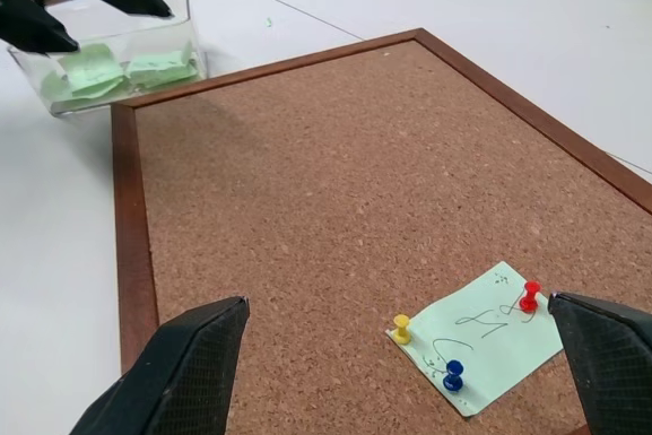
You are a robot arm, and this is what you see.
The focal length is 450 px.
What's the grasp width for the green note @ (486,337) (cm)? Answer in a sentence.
The real width of the green note @ (486,337) is roughly 5.0 centimeters.
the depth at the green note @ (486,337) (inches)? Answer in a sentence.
The green note @ (486,337) sits 7.6 inches from the camera.
